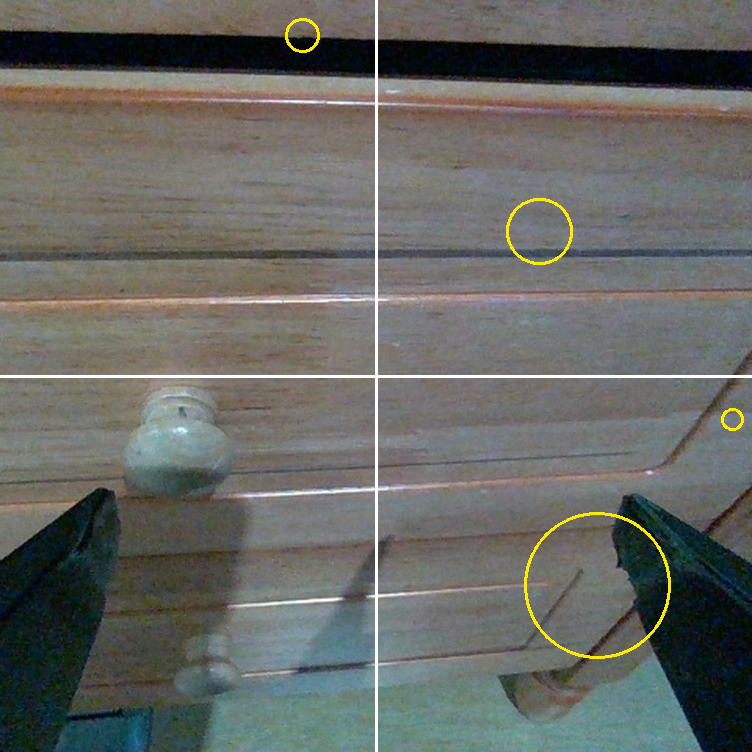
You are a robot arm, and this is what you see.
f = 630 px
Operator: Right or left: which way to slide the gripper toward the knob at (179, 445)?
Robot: Left.
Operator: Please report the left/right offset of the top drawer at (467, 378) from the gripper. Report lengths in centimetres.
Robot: 2.8 cm right.
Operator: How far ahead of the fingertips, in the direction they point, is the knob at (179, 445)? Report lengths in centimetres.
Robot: 3.0 cm.
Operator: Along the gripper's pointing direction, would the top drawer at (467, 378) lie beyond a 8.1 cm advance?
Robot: No.
